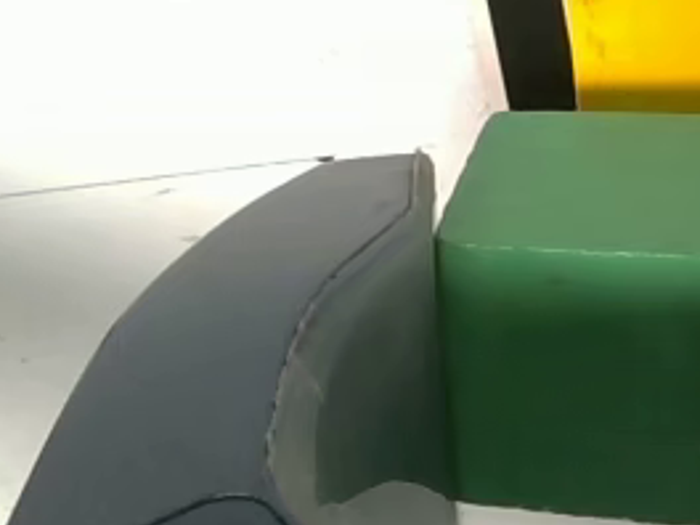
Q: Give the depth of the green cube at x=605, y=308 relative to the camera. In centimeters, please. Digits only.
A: 11.2
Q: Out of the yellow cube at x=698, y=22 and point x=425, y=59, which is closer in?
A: yellow cube at x=698, y=22
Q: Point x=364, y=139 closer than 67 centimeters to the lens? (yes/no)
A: yes
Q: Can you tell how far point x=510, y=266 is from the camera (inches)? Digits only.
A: 4.5
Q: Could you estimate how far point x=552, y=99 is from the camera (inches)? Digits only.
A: 10.2
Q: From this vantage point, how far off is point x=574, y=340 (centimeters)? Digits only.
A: 11.5
